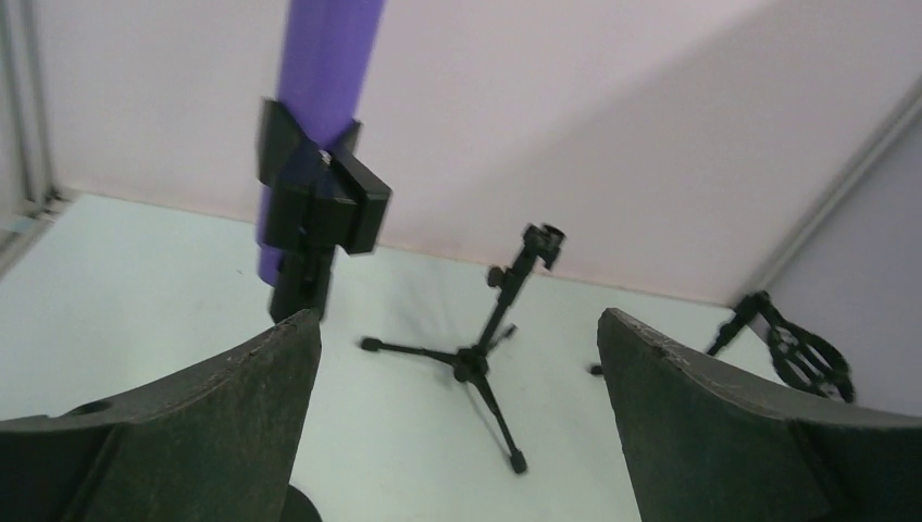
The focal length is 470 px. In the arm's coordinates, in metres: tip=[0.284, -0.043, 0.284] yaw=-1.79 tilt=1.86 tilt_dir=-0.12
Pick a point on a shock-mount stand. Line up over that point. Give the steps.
Shock-mount stand: pixel (543, 238)
Where the gripper would land: below the image
Offset right in the image ~ 0.111 m
Offset up in the image ~ 0.265 m
Image right, in the arm's axes = (cos(yaw), sin(yaw)) = (cos(-1.79), sin(-1.79)) = (-0.217, -0.976)
Image up, in the arm's axes = (-sin(yaw), cos(yaw)) = (0.976, -0.217)
Move = offset right * image right + offset up * image up = 0.111 * (-0.217, -0.976) + 0.265 * (0.976, -0.217) = (0.235, -0.166) m
Goal = tip + move = (0.284, -0.043) + (0.235, -0.166) = (0.519, -0.209) m
Length of the move = sqrt(0.235**2 + (-0.166)**2) = 0.288 m
Lined up already (within 0.02 m)? 0.288 >= 0.02, so no
